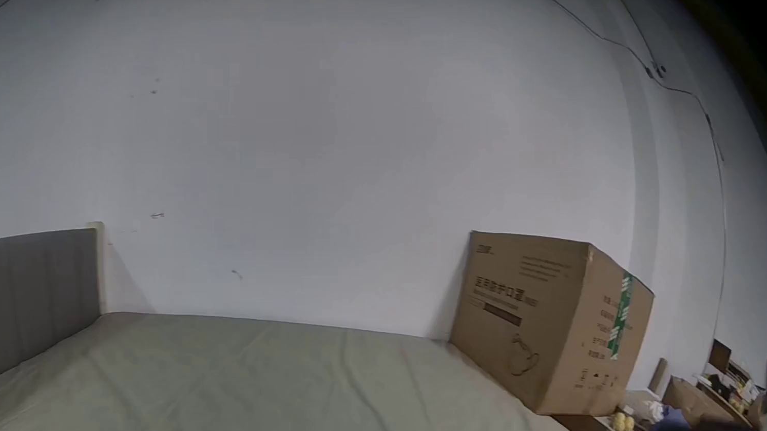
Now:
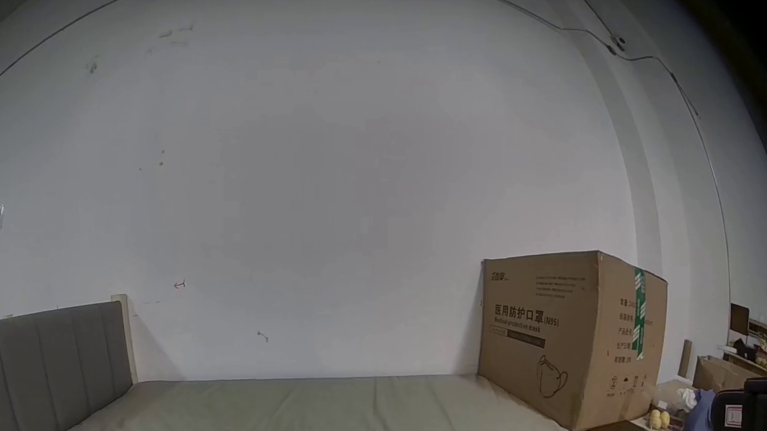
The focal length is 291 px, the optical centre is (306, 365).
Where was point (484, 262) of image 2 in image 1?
[473, 233]
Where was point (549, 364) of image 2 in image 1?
[521, 343]
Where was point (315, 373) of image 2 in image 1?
[287, 318]
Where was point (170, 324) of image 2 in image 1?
[145, 255]
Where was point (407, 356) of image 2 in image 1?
[381, 312]
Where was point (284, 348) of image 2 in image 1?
[258, 288]
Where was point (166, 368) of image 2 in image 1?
[135, 299]
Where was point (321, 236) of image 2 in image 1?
[311, 180]
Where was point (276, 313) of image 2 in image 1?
[254, 252]
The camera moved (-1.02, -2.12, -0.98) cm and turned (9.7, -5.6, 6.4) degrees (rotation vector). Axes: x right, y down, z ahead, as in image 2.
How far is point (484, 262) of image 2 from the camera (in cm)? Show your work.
In image 1: (473, 233)
Lens distortion: too large to triangulate
Estimated depth ≈ 102.0 cm
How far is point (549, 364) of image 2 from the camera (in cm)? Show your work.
In image 1: (521, 343)
Lens distortion: too large to triangulate
Estimated depth ≈ 68.8 cm
